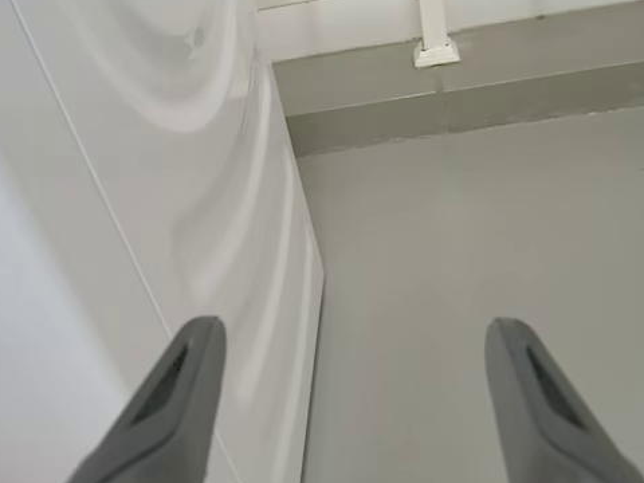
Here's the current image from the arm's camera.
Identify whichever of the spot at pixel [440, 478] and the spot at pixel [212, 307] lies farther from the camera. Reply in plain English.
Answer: The spot at pixel [440, 478] lies farther out.
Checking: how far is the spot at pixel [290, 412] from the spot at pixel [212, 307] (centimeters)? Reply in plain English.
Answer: Looks like 20.2 cm.
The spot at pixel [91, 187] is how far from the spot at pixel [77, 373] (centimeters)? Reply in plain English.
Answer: ~8.4 cm
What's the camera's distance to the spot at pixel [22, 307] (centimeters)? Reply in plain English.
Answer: I'd say 27.2 cm.
